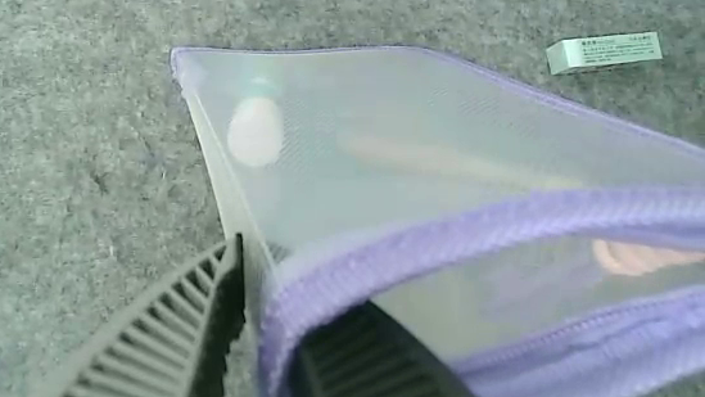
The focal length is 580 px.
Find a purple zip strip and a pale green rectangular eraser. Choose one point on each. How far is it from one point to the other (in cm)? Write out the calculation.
Purple zip strip: at (303, 302), depth ≈ 10.1 cm
Pale green rectangular eraser: at (597, 52), depth ≈ 31.2 cm
Offset across the image ≈ 18.1 cm
Depth offset = 31.2 - 10.1 = 21.1 cm
Straight-line distance = √(offset across the image² + depth offset²) = √(18.1² + 21.1²) = 27.8 cm
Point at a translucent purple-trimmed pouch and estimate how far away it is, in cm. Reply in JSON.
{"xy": [523, 225], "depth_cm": 10.0}
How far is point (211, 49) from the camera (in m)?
0.291
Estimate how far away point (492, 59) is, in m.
0.318
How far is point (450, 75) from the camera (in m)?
0.297
